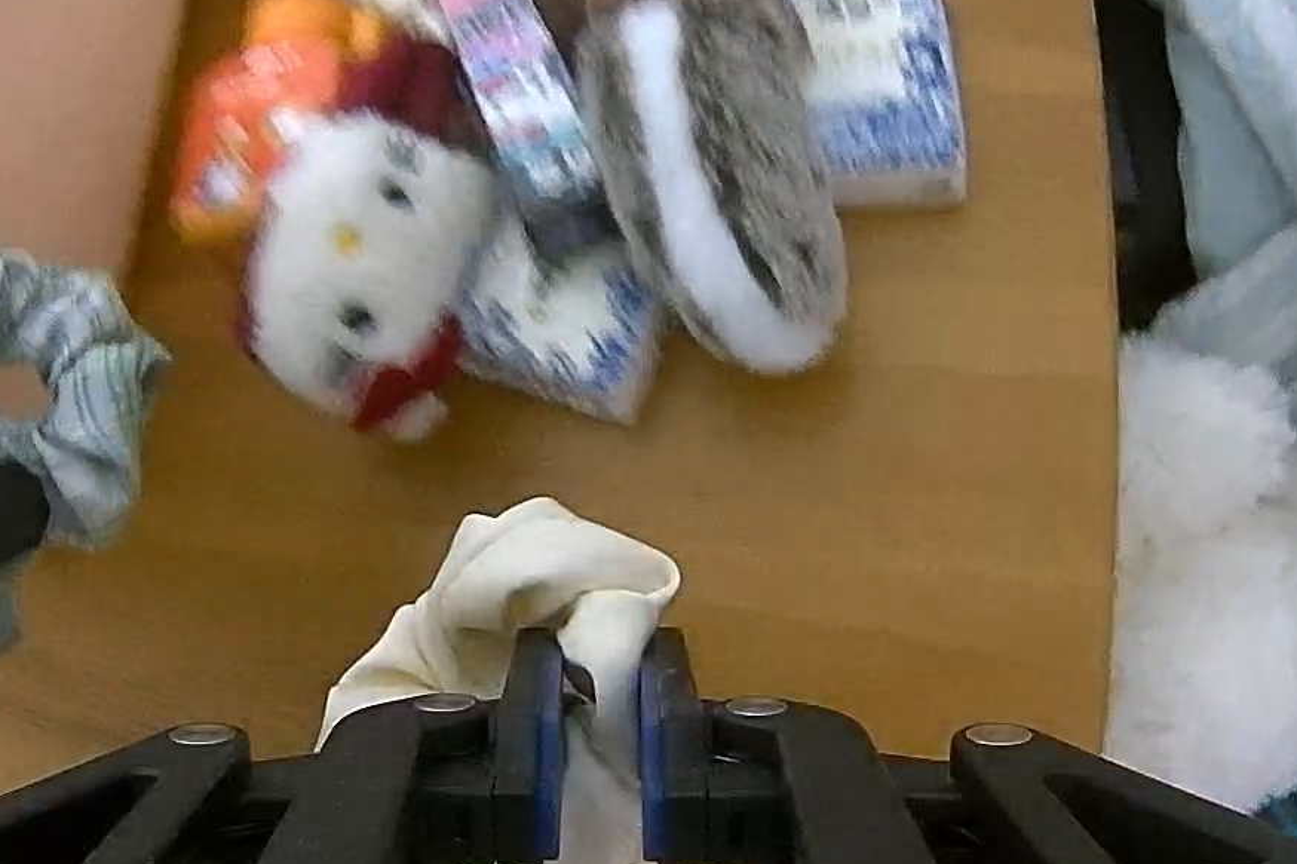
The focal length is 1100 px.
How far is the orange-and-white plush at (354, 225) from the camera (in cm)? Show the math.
True span ≈ 4.8 cm
Edges: (264, 204), (475, 254)
Span in pixels = √((475 - 264)² + (254 - 204)²) = 217 px
Distance from the camera = focal length × true span / span in pixels = 1100 × 4.8 / 217 = 24.3 cm
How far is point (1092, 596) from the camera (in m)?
0.21
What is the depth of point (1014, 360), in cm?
23.8
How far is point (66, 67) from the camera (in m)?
0.28
